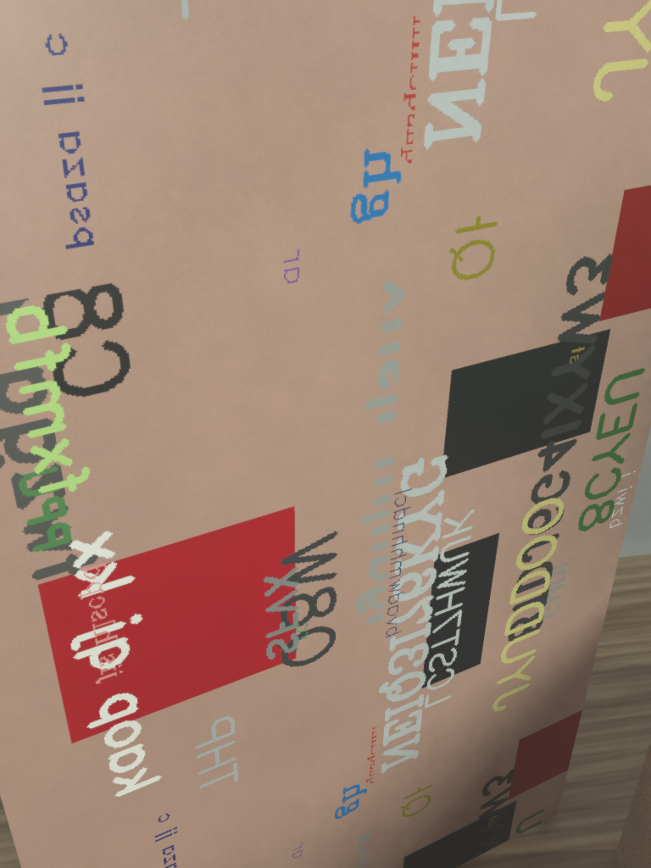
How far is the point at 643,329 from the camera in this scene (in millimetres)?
231

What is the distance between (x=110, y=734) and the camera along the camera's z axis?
21.2cm

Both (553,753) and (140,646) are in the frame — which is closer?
(140,646)

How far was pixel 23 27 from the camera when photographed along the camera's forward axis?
0.132 m

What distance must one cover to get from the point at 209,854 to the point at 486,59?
214 mm

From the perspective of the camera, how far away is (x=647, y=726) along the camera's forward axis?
385 mm

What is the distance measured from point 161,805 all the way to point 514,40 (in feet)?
0.645

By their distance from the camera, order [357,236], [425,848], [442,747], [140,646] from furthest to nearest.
1. [425,848]
2. [442,747]
3. [140,646]
4. [357,236]

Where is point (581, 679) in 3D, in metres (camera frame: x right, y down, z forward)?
(0.086, 0.082, 0.305)

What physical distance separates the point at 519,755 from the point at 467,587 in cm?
9.5

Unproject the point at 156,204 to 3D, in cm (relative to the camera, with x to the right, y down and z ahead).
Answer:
(-2.9, -3.9, 15.4)

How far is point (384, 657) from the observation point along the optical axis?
24.7 cm

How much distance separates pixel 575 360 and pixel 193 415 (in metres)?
0.100

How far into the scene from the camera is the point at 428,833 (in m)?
0.307

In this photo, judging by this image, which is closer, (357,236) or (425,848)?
(357,236)

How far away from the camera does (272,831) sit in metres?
0.263

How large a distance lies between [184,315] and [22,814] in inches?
4.97

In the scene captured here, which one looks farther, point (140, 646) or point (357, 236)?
point (140, 646)

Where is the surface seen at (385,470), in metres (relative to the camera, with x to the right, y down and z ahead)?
(0.014, 0.009, 0.212)

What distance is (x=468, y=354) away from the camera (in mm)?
206

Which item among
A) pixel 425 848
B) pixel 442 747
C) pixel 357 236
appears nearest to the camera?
pixel 357 236

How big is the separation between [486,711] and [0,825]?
0.192 meters

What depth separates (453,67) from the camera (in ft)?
0.553
